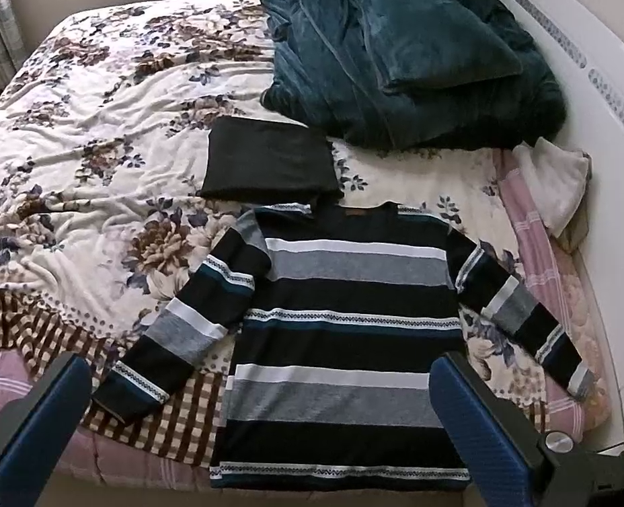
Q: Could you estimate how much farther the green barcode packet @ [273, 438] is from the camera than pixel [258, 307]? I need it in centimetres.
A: green barcode packet not found
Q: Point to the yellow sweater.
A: not in this picture
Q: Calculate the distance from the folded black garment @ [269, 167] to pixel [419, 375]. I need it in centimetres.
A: roughly 58.0 centimeters
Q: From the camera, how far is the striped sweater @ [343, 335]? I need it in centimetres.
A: roughly 76.5 centimeters
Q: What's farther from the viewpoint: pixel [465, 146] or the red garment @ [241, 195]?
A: not in frame
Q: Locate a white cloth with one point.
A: [555, 181]
